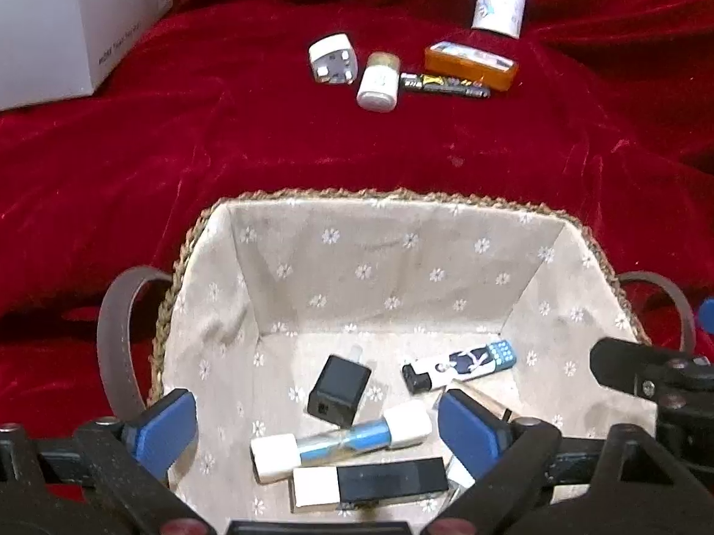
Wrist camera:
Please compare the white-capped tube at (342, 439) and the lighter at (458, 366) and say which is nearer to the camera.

the white-capped tube

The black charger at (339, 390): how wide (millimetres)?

I'd put it at 25 millimetres.

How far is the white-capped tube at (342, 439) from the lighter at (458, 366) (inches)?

I get 3.5 inches.

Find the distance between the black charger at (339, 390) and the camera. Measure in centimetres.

I'd estimate 23.4 centimetres.

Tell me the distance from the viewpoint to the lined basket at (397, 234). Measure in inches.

About 9.9 inches from the camera.

